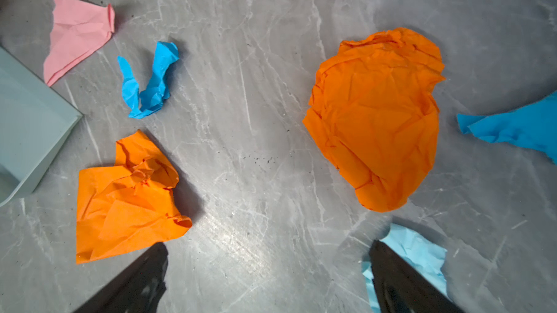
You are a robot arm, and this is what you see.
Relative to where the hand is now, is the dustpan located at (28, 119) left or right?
left
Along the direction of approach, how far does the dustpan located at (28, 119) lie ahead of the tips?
Still 5.3 inches.
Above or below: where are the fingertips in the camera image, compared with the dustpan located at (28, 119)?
The fingertips appear below the dustpan located at (28, 119) in the camera image.
